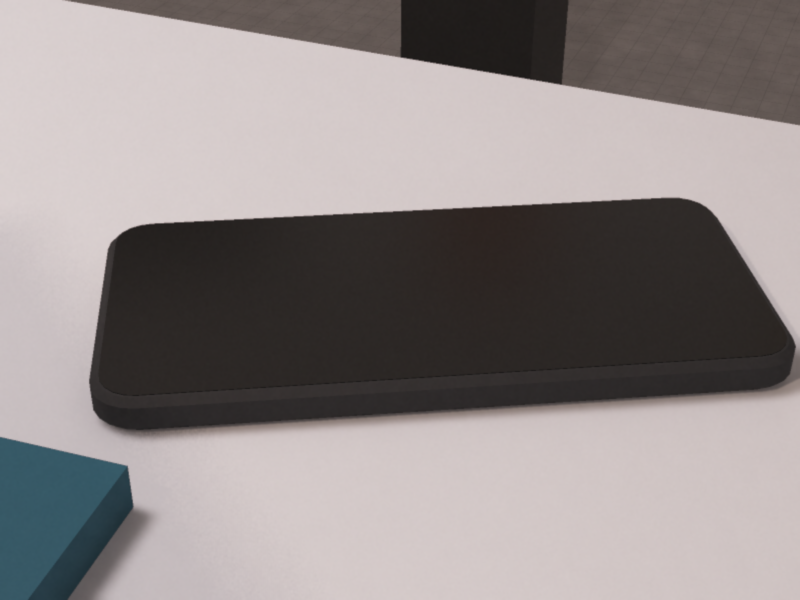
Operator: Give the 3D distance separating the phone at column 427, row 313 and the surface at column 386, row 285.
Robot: About 14 mm.
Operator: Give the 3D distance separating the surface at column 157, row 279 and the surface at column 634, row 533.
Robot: About 118 mm.
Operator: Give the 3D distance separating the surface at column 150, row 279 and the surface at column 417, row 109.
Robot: About 120 mm.
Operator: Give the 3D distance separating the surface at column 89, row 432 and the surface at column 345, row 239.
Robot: About 77 mm.
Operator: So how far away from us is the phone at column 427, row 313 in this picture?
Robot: About 273 mm.
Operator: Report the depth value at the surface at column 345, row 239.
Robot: About 298 mm.
